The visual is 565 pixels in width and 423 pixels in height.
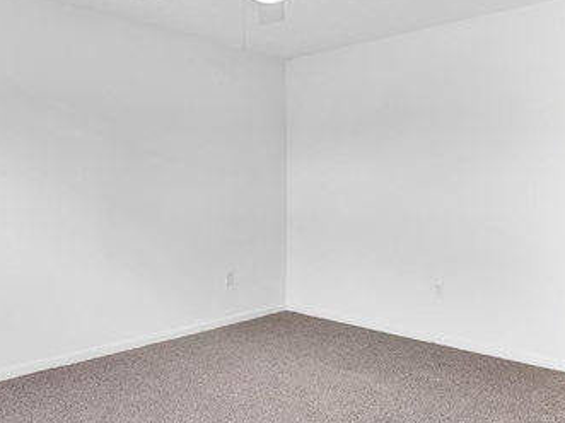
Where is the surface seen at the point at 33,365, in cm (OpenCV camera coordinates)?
(-163, 100, 349)

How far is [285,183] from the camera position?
17.4 feet

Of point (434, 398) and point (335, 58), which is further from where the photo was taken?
point (335, 58)

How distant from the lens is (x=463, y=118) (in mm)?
4117

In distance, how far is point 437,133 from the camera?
427cm

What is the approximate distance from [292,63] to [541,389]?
3.43m

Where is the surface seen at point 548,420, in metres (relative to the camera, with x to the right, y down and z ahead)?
(1.37, 1.07, 2.95)

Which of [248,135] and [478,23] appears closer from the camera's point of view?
[478,23]

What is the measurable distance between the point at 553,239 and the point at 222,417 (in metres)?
2.44

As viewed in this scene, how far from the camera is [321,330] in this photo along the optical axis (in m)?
4.62

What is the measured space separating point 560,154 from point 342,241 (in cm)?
192

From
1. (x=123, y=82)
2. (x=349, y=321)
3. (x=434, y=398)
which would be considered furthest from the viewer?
(x=349, y=321)

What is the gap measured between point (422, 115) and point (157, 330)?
8.86ft

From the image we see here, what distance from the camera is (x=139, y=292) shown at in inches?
160

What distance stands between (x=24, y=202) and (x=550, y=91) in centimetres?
355

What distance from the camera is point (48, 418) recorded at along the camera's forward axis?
2.82 m

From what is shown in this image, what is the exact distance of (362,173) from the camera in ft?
15.5

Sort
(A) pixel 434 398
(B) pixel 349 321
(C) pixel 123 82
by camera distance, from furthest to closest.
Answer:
(B) pixel 349 321, (C) pixel 123 82, (A) pixel 434 398

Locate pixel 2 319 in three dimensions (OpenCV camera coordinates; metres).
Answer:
(-1.77, 0.68, 3.35)

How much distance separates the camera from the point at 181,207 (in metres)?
4.35

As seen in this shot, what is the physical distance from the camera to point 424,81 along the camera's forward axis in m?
4.31

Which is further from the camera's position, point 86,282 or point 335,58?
point 335,58

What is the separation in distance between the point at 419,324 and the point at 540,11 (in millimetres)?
2466
